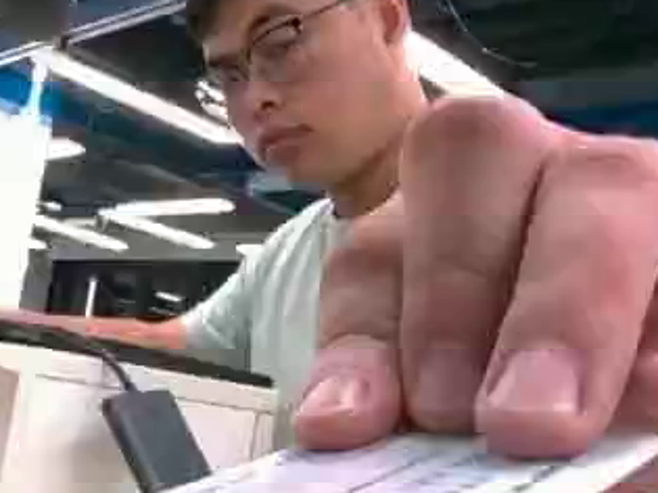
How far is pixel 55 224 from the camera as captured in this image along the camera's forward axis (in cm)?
466.2

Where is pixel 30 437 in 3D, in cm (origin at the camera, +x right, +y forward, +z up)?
(-17.7, 51.4, -11.4)

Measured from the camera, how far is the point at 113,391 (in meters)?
0.553

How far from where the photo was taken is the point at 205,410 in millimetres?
613

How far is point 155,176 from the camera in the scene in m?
4.851

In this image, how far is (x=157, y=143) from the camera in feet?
15.972

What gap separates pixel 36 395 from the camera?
51.7 cm

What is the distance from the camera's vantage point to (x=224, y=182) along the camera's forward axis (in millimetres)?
4963

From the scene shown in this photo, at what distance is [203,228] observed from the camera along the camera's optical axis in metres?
4.898

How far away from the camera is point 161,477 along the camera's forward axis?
49.9 cm
